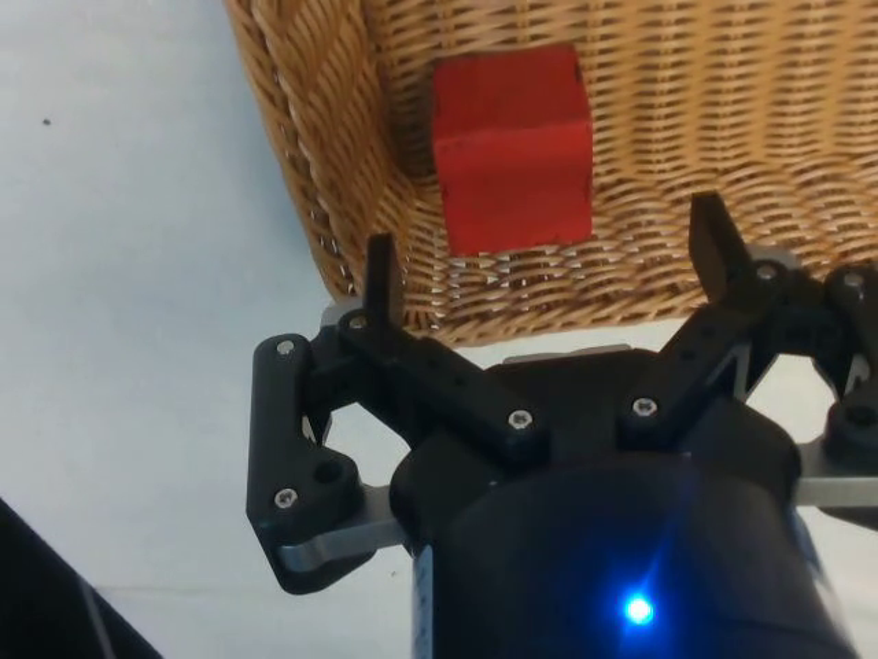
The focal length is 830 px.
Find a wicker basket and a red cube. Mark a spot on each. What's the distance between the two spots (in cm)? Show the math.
Wicker basket: at (307, 153), depth: about 26.1 cm
Red cube: at (511, 146), depth: about 26.2 cm
Difference across the image: about 6.3 cm
Depth difference = 26.2 - 26.1 = 0.1 cm
Straight-line distance = sqrt(difference across the image^2 + depth difference^2) = sqrt(6.3^2 + 0.1^2) = 6.3 cm
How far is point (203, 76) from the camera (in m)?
0.315
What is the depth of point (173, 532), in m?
0.567
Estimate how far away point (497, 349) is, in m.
0.440
